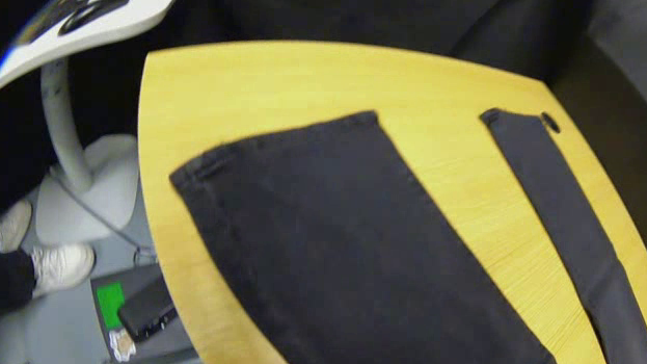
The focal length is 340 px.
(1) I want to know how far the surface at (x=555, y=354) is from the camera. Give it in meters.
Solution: Roughly 0.203 meters.
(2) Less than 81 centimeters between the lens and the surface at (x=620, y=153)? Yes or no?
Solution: yes
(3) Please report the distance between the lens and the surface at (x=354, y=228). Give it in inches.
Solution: Its depth is about 8.9 inches.
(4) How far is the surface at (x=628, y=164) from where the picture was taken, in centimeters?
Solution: Depth: 42.4 centimeters.
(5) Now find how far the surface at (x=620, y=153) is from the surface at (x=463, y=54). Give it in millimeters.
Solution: They're about 449 millimeters apart.
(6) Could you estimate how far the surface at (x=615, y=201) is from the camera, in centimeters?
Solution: 43.4 centimeters or so.
